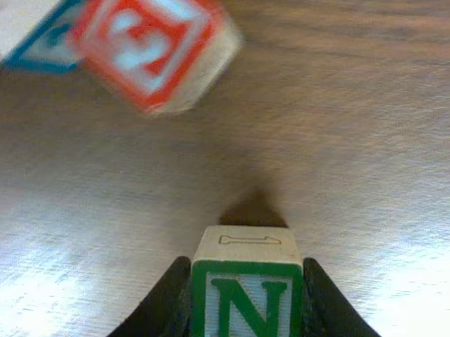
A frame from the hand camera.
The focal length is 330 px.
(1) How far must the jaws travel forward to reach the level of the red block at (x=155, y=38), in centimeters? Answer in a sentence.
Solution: In the pointing direction, the distance still to close between the jaws and the red block at (x=155, y=38) is 1.3 cm.
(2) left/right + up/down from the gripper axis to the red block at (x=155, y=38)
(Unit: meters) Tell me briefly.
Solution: Go 0.022 m left and 0.064 m up.
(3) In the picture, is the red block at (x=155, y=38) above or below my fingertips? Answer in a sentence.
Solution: In the picture, the red block at (x=155, y=38) is above the fingertips.
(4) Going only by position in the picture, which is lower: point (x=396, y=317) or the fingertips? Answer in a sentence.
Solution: Point (x=396, y=317) is lower in the picture.
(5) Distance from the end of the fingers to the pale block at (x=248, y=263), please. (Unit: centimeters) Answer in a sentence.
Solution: The pale block at (x=248, y=263) is located 2.0 cm from the end effector's fingertips.
